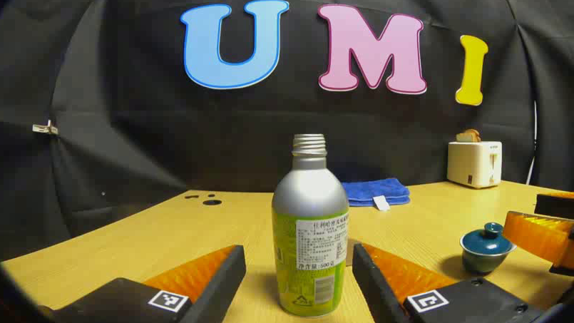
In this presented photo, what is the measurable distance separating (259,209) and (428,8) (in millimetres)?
934

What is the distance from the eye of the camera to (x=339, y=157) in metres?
0.690

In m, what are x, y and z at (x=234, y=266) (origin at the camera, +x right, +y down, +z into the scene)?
(-0.034, 0.076, 0.128)

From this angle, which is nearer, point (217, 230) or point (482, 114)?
point (217, 230)

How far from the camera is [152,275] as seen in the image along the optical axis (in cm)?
24.4

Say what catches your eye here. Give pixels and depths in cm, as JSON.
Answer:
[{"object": "bottle", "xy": [310, 231], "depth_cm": 16.2}]

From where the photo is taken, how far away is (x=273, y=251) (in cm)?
35.4

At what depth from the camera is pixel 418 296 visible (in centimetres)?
6.9

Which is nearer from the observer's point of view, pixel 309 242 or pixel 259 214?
pixel 309 242

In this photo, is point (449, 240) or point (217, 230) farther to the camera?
point (217, 230)

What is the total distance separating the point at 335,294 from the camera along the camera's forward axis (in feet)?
0.583

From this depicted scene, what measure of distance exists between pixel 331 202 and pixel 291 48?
57.4 centimetres

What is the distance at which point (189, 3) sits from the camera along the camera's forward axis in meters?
0.512

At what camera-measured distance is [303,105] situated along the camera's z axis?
63.4 centimetres

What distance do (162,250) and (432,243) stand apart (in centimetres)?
46.4

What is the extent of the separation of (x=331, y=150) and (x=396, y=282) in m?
0.606

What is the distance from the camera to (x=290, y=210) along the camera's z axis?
0.544 ft

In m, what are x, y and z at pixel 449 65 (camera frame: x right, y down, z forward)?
(0.565, -0.369, 0.576)
